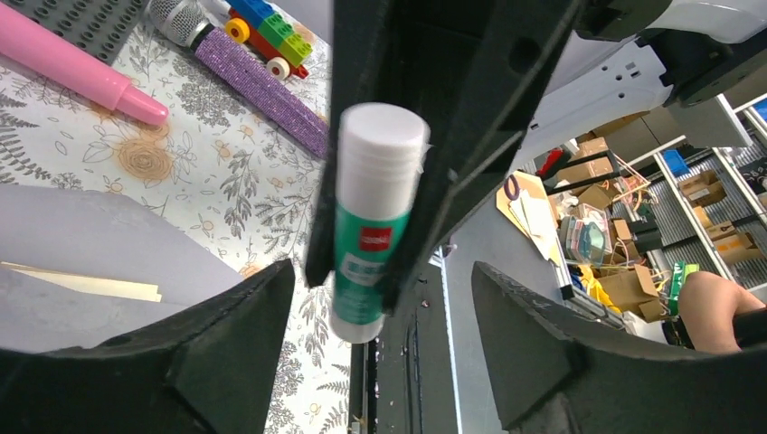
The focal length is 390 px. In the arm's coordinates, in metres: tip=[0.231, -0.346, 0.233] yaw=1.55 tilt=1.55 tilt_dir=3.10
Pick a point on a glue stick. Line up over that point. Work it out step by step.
Glue stick: at (382, 131)
Going straight down, the gripper lands at: (379, 270)
Offset right in the picture ~ -0.046 m
Offset up in the picture ~ -0.008 m, after correcting for the viewing angle (in raw pixels, the point is above the landing spot)
Picture right, in the arm's axes = (cos(yaw), sin(yaw)) = (cos(1.55), sin(1.55)) = (0.021, 1.000)
Picture up, in the arm's axes = (-sin(yaw), cos(yaw)) = (-1.000, 0.021)
Move = offset right * picture right + offset up * picture up = -0.046 * (0.021, 1.000) + (-0.008) * (-1.000, 0.021) = (0.007, -0.046) m
Target = tip + move = (0.231, -0.346) + (0.007, -0.046) = (0.238, -0.392) m
Distance to move = sqrt(0.007**2 + (-0.046)**2) = 0.047 m
Lined up to begin with (within 0.02 m)? 0.047 >= 0.02, so no
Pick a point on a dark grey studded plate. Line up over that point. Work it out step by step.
Dark grey studded plate: at (94, 23)
Going straight down, the gripper lands at: (379, 270)
Offset right in the picture ~ -0.181 m
Offset up in the picture ~ 0.285 m
Picture right, in the arm's axes = (cos(yaw), sin(yaw)) = (cos(1.55), sin(1.55)) = (0.021, 1.000)
Picture up, in the arm's axes = (-sin(yaw), cos(yaw)) = (-1.000, 0.021)
Move = offset right * picture right + offset up * picture up = -0.181 * (0.021, 1.000) + 0.285 * (-1.000, 0.021) = (-0.289, -0.175) m
Target = tip + move = (0.231, -0.346) + (-0.289, -0.175) = (-0.058, -0.521) m
Distance to move = sqrt((-0.289)**2 + (-0.175)**2) = 0.338 m
Lined up to begin with (within 0.02 m)? 0.338 >= 0.02, so no
